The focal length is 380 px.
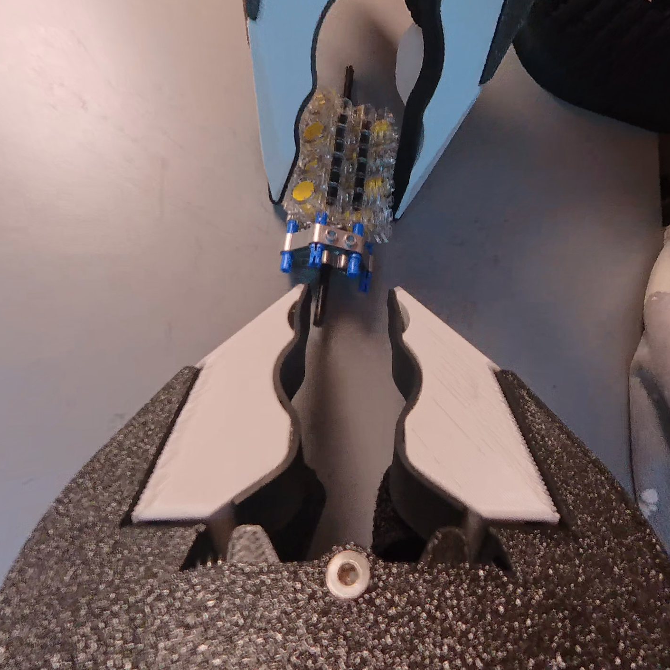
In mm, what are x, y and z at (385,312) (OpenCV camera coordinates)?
(25, -11, 182)

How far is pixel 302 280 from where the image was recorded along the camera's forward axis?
0.570 feet

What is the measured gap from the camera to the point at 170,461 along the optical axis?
2.91 inches

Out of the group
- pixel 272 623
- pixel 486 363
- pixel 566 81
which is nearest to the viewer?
pixel 272 623

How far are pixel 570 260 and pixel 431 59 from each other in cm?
15.1

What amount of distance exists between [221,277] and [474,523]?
135 millimetres

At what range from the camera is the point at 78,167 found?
158 mm

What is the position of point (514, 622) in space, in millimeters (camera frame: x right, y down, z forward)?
(22, 36, 47)

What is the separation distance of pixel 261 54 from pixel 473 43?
0.076 meters

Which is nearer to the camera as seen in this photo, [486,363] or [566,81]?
[486,363]

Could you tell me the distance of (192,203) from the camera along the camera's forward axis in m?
0.167

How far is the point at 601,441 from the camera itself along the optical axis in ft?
0.660

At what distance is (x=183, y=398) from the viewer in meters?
0.088

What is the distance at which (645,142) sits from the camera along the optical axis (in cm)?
28.9

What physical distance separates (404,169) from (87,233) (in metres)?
0.132

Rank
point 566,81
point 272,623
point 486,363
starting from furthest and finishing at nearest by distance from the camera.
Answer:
point 566,81 > point 486,363 > point 272,623

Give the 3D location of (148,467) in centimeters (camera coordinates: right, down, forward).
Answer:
(-3.4, 2.4, 7.3)

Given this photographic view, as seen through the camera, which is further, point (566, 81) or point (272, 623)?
point (566, 81)

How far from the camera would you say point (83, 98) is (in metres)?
0.165

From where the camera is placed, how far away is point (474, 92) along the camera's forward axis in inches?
5.82

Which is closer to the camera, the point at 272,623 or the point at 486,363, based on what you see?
the point at 272,623

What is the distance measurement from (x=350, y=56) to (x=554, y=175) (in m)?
0.150

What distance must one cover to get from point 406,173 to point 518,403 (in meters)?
0.123
